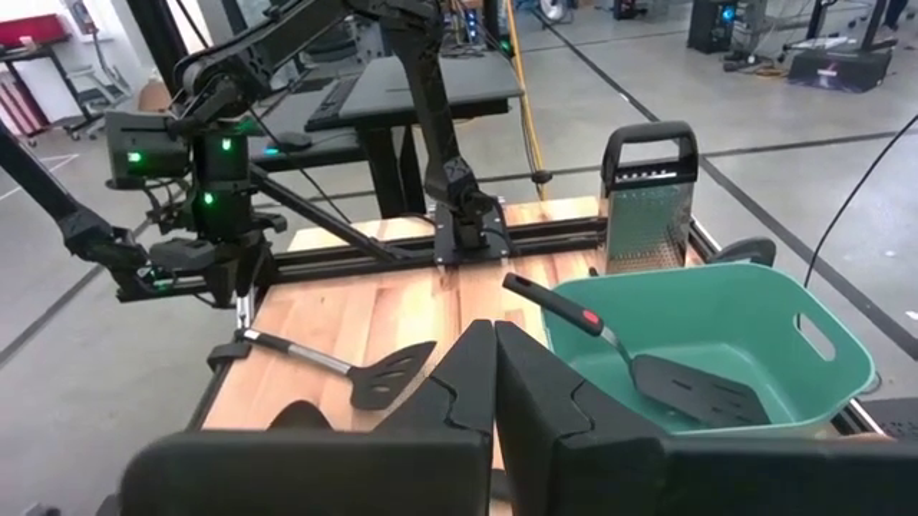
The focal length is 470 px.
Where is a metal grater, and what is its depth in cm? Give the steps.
Position in the image: (649, 187)
Edges: (603, 195), (690, 199)
Apparent size = √((690 - 603)² + (199 - 195)²) = 87 px
Actual size ≈ 11.6 cm
Distance from the camera = focal length · actual size / apparent size = 470 · 11.6 / 87 = 62.7 cm
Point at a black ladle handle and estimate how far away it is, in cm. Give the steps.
Position in the image: (552, 301)
Edges: (505, 275), (602, 329)
Apparent size = √((602 - 505)² + (329 - 275)²) = 111 px
Actual size ≈ 11.8 cm
Distance from the camera = focal length · actual size / apparent size = 470 · 11.8 / 111 = 50.0 cm
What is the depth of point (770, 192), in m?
2.50
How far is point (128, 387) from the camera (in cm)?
188.4
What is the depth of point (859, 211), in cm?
225.0
